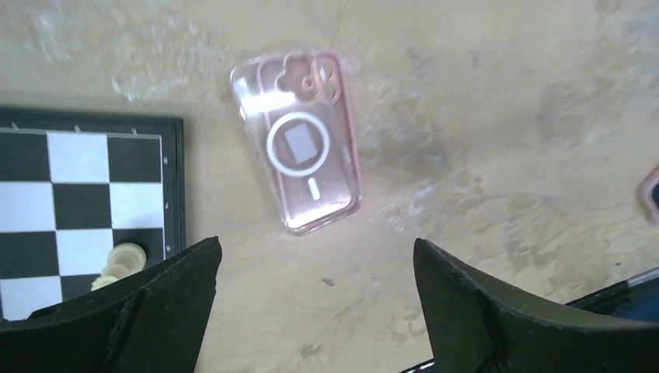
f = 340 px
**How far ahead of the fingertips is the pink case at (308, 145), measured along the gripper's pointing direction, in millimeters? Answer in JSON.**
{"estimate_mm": 148}

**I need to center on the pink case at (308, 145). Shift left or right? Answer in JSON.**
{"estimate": "left"}

